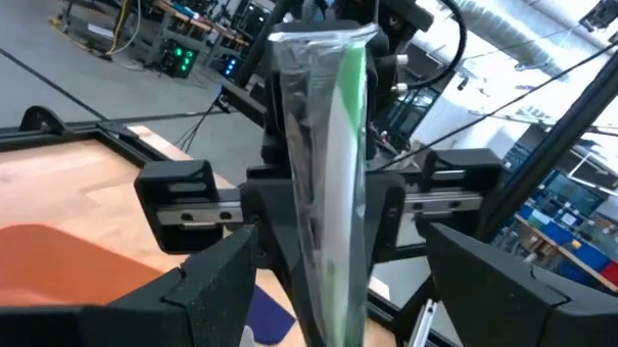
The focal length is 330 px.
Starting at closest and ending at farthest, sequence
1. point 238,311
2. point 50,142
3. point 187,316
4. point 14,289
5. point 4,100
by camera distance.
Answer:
point 187,316 < point 238,311 < point 14,289 < point 50,142 < point 4,100

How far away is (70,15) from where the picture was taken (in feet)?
13.273

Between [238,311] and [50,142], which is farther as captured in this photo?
[50,142]

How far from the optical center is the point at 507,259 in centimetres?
7.7

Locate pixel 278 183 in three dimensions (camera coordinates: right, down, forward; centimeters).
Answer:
(-1.4, 0.5, 15.3)

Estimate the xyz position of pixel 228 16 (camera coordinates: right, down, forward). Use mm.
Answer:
(-1193, -2314, 4893)

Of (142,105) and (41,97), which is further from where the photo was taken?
(142,105)

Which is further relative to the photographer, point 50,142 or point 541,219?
point 541,219

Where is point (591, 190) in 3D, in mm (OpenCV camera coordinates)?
(3610, 216, 4156)

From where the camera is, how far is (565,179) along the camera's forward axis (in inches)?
172.20

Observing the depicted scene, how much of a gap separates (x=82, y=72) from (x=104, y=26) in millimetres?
1532

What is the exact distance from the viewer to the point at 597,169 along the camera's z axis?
4165mm

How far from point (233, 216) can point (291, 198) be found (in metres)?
0.041

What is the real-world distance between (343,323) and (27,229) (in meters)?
0.345

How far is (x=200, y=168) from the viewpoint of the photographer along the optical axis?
0.524ft

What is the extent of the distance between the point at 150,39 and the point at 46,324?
531.4cm

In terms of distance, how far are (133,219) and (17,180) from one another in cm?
15.8

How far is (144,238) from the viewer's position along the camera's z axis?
503mm

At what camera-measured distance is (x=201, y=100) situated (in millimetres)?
4674

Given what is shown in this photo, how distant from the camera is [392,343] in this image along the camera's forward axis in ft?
2.077

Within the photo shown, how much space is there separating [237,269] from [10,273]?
1.183 ft

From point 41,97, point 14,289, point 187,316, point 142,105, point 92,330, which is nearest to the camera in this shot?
point 92,330

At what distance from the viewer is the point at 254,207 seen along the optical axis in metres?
0.153
